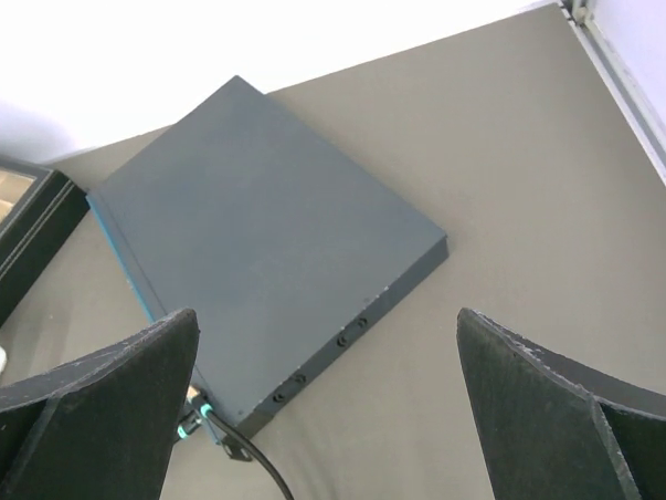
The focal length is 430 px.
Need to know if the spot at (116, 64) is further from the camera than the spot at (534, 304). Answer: Yes
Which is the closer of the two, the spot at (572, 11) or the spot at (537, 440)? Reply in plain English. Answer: The spot at (537, 440) sits closer.
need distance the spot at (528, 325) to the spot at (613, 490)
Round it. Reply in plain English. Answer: Approximately 35 centimeters.
